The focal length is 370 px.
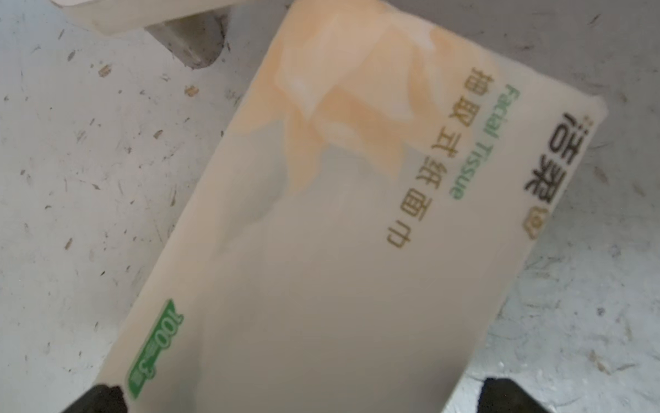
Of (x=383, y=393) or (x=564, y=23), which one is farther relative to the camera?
(x=564, y=23)

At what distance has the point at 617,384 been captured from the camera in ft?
0.491

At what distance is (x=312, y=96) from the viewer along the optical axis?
103 mm

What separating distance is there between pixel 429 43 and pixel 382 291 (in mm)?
63

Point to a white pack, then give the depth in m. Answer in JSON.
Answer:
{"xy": [329, 246], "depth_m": 0.099}

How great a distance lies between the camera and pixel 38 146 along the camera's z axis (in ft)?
0.560

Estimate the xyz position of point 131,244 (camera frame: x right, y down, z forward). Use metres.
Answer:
(-0.093, 0.016, 0.164)

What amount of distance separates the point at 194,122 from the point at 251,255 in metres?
0.093

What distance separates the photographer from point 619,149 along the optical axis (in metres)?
0.155

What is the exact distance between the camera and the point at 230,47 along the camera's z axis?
0.168 metres

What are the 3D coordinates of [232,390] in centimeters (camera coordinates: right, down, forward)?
(-2.7, 4.5, 9.7)

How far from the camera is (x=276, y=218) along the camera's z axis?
100mm

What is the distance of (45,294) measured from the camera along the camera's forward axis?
0.165 meters

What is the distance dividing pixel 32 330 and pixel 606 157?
259mm

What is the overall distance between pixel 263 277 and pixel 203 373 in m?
0.029

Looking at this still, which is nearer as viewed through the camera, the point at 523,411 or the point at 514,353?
the point at 523,411

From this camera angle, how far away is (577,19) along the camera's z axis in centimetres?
15.9
